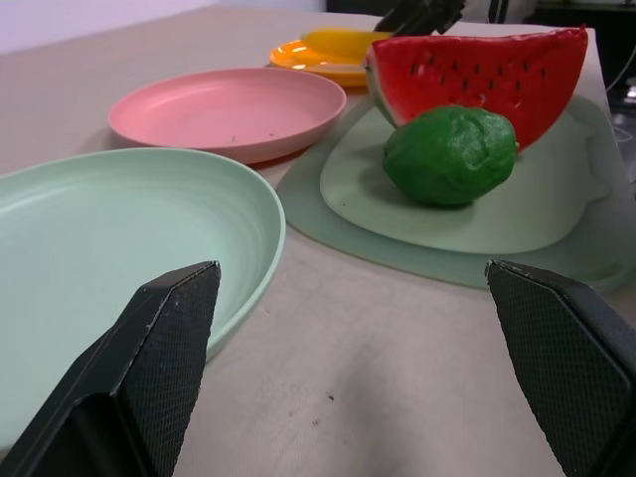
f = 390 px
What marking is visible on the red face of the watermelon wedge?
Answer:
Dark, seed-like spots.
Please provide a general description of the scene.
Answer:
The photograph shows a pale tabletop holding several plates in light green, pink and orange, together with two light green boards or mats. A red watermelon wedge and a bumpy green object, which appear to be imitation produce, rest on the boards, and a yellow object lies on the orange plate. Two dark gripper fingers extend into the view from the lower corners.
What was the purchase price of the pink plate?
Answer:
The photograph cannot show its price.
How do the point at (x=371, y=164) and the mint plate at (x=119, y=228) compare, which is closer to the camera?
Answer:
mint plate at (x=119, y=228)
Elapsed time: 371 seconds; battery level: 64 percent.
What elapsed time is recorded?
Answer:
The recorded elapsed time is 371 seconds.
